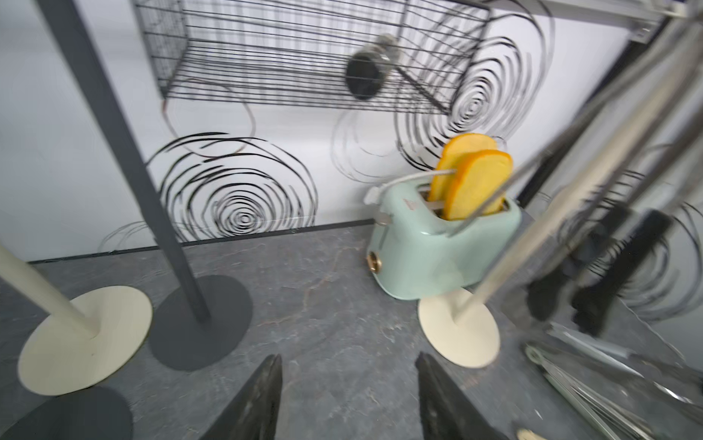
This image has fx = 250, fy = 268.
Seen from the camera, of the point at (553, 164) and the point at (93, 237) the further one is the point at (553, 164).
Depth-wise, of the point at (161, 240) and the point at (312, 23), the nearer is the point at (161, 240).
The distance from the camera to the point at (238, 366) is 34.7 centimeters.
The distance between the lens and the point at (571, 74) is 52.4 centimeters.
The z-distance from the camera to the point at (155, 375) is 32.5 centimeters.
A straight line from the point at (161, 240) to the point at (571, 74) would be 76.3 centimeters long.
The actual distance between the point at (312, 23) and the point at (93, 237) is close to 49.4 centimeters.
